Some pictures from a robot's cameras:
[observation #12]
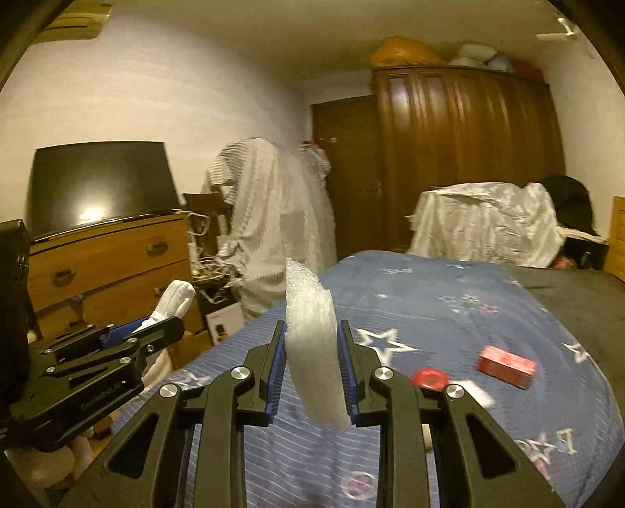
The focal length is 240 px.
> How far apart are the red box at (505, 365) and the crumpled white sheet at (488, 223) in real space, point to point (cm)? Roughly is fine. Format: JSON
{"result_cm": 121}
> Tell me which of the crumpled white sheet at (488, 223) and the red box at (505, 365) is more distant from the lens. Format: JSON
{"result": "crumpled white sheet"}
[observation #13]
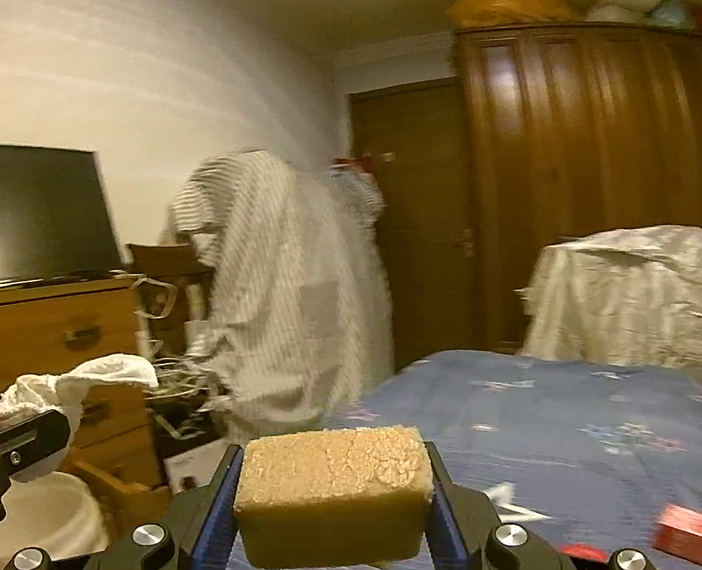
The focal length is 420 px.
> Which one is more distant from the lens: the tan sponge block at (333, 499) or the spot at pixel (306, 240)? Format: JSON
{"result": "spot at pixel (306, 240)"}
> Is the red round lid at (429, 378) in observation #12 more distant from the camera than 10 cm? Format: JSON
{"result": true}
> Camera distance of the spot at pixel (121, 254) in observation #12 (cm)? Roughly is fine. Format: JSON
{"result_cm": 67}
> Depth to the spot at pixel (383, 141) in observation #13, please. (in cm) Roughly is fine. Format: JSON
{"result_cm": 271}
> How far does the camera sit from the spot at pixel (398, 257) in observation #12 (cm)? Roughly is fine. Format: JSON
{"result_cm": 117}
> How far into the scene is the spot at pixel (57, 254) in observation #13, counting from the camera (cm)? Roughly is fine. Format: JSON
{"result_cm": 95}
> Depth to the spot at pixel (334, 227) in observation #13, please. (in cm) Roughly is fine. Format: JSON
{"result_cm": 196}
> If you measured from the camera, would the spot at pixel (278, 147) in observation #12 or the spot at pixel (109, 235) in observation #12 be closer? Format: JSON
{"result": "spot at pixel (109, 235) in observation #12"}
